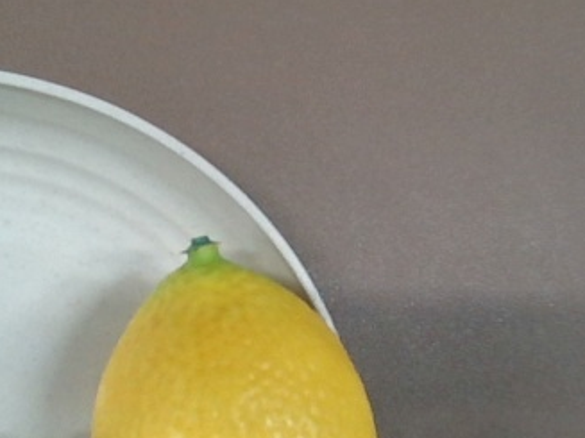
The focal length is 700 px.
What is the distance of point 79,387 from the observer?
0.171m

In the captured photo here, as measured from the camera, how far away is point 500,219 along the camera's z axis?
218mm

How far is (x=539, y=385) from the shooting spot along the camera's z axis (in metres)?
0.216

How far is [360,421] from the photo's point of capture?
0.138 meters

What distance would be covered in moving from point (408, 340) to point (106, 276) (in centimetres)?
8.9

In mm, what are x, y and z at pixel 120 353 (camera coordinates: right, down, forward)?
(-35, 28, 142)

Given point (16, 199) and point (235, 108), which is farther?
point (235, 108)

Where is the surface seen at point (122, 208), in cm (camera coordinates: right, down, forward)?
(-4.2, -0.3, 17.3)

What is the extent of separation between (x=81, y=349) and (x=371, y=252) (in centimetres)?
8.5

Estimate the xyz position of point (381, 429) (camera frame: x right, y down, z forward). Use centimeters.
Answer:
(2.6, 6.1, 19.8)

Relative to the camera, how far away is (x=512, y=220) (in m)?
0.220

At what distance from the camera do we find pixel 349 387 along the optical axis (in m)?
0.140

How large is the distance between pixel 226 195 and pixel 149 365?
5.0 cm

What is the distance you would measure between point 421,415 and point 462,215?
0.203 ft

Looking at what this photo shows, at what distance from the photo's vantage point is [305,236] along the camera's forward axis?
19.8cm

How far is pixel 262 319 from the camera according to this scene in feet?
0.446

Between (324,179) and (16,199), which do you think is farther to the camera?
(324,179)

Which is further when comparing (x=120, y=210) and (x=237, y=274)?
(x=120, y=210)

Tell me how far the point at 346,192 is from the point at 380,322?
3.9 cm

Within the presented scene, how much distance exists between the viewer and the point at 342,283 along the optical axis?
0.656 feet

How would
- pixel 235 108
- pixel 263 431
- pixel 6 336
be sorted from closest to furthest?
pixel 263 431, pixel 6 336, pixel 235 108

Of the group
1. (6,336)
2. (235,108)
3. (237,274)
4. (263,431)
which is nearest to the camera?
(263,431)

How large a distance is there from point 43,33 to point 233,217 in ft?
0.239
